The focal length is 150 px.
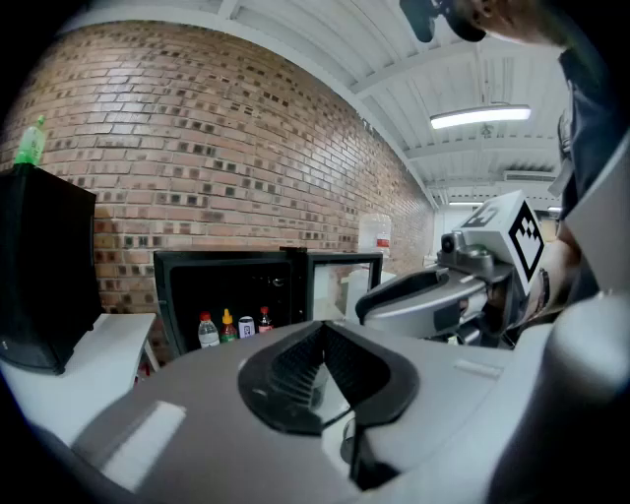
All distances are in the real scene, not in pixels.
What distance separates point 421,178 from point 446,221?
169.1 centimetres

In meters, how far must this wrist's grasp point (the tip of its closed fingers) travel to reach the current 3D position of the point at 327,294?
0.39

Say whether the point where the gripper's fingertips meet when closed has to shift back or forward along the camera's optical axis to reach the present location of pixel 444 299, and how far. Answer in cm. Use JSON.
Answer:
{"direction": "back", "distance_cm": 3.0}

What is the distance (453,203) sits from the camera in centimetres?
354.4

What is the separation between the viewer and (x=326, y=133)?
0.93m

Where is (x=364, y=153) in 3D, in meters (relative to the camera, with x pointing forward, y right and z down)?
(1.264, 0.457, -0.963)

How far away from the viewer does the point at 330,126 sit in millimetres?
951

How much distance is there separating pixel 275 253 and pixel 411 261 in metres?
2.86

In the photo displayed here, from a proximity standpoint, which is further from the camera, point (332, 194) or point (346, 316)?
point (332, 194)

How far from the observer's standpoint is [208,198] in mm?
551

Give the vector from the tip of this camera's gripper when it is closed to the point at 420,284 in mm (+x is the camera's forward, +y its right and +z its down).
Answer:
(32, 105, -17)

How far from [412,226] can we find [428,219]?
1.71 m

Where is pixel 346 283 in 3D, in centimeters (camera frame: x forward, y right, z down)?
(54.2, 10.9, 11.7)

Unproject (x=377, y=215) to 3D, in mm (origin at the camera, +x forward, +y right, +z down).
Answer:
(1015, 429, -264)

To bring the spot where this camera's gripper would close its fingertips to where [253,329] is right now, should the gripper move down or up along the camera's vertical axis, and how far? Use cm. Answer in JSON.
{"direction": "down", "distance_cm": 20.9}

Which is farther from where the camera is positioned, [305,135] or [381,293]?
[305,135]

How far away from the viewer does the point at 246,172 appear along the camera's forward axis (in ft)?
2.12

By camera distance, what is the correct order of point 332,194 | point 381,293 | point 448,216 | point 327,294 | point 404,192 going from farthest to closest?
1. point 448,216
2. point 404,192
3. point 332,194
4. point 327,294
5. point 381,293

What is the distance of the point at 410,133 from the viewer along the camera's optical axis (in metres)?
1.74

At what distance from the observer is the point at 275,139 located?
70.7 cm

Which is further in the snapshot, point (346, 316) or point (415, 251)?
point (415, 251)

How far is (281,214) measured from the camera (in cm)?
79.6

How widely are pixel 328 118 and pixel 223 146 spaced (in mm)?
840

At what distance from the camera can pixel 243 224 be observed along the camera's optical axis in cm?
67.2

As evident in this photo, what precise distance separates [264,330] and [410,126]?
287.5 cm

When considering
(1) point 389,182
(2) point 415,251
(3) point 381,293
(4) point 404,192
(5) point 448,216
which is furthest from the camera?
(5) point 448,216

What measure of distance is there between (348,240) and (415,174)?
2599 millimetres
